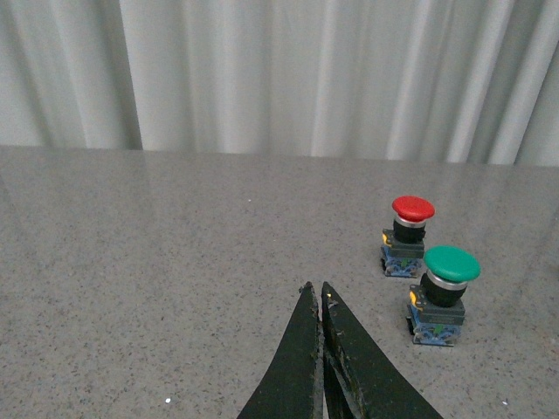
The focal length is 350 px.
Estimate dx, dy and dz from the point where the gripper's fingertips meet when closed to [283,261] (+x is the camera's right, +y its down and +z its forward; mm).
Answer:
(-4, 28, 271)

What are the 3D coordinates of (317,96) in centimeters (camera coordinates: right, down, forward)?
(6.6, -20.5, 60.3)

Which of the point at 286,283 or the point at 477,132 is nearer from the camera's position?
the point at 286,283

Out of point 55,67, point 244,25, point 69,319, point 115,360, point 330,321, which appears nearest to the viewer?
point 330,321

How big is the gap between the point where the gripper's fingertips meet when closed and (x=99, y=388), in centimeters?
21.6

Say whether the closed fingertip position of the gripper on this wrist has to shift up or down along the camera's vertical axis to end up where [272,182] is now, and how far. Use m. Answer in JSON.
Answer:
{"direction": "up", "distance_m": 0.074}

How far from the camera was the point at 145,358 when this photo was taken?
0.261 meters

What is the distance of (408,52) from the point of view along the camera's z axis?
572 mm

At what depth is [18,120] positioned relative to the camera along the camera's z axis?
2.132ft

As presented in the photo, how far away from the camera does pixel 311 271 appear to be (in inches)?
14.11

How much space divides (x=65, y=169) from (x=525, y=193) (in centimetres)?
75.1

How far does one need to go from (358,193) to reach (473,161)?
29.8cm

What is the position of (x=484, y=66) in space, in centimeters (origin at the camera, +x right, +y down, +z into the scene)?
(33.2, -24.0, 55.9)

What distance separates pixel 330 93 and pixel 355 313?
0.418 m

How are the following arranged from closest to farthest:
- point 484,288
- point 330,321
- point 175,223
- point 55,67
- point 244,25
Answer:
point 330,321 → point 484,288 → point 175,223 → point 244,25 → point 55,67

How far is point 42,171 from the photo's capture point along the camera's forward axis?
0.575m

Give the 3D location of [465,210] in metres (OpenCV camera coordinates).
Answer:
(0.261, -0.005, 0.486)

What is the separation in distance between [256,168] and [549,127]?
1.733ft

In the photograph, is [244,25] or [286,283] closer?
[286,283]

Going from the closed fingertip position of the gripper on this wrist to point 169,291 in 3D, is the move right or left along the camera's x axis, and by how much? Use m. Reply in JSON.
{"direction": "left", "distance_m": 0.112}

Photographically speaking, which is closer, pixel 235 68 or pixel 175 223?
pixel 175 223

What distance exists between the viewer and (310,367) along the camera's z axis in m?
0.067

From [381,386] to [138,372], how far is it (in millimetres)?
239

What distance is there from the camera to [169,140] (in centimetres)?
66.2

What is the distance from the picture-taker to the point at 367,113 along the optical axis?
638 mm

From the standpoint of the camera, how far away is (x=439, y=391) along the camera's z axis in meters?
0.243

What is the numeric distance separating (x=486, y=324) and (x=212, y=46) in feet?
1.825
